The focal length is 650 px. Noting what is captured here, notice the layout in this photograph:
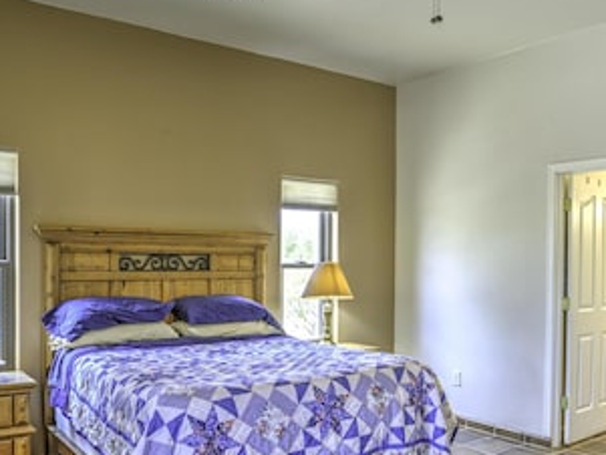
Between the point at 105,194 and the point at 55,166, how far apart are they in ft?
1.16

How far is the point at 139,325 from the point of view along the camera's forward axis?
4.21m

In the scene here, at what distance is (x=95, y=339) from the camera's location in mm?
4034

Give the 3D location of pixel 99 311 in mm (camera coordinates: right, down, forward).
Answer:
(-1225, 522, 4134)

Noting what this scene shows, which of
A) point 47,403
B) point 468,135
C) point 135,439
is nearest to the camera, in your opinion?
point 135,439

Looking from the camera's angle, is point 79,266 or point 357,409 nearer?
point 357,409

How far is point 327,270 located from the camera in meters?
4.98

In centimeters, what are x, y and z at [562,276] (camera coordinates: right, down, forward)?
(193, 37, 461)

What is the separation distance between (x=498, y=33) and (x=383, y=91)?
161 cm

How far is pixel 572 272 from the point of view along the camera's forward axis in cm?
462

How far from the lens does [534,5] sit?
4.05 metres

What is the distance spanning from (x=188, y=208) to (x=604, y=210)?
3.25 m

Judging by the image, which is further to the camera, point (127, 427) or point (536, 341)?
point (536, 341)

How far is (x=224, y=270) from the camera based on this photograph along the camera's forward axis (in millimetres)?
5029

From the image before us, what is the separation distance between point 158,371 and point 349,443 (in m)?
1.00

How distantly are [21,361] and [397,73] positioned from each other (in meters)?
3.73

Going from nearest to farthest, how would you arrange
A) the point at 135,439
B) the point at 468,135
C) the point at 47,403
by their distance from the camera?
1. the point at 135,439
2. the point at 47,403
3. the point at 468,135

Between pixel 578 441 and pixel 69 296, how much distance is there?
149 inches

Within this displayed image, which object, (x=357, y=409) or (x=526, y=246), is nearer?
(x=357, y=409)

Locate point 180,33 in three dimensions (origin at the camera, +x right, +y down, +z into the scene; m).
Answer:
(-0.86, -1.39, 4.96)

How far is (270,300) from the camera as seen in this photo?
17.4 feet

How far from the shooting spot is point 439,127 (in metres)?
5.65

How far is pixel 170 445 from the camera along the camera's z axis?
261cm
